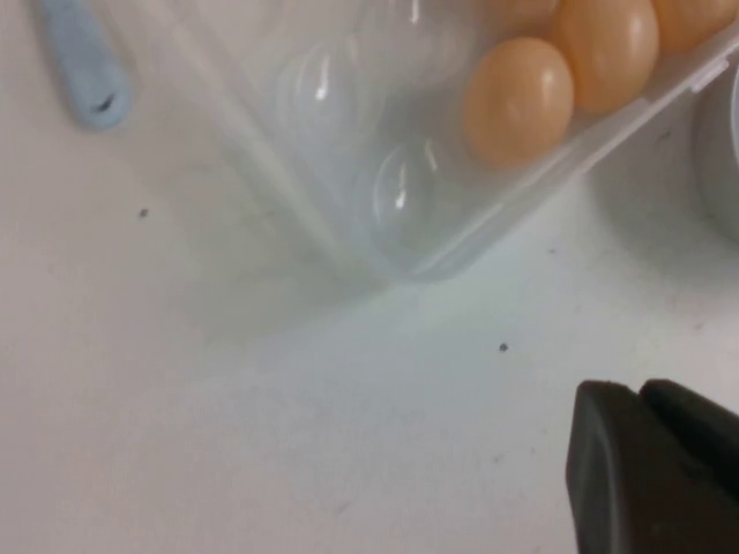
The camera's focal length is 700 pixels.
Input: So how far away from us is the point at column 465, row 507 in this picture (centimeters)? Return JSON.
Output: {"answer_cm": 30.3}
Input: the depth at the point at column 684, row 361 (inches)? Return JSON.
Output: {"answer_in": 12.5}
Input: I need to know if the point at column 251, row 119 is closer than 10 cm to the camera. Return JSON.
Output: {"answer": false}
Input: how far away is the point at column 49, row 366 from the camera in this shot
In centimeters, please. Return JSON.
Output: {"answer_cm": 29.3}
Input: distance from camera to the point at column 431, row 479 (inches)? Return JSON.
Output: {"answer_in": 11.9}
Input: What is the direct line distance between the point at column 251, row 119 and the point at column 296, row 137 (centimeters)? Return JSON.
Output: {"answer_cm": 2.1}
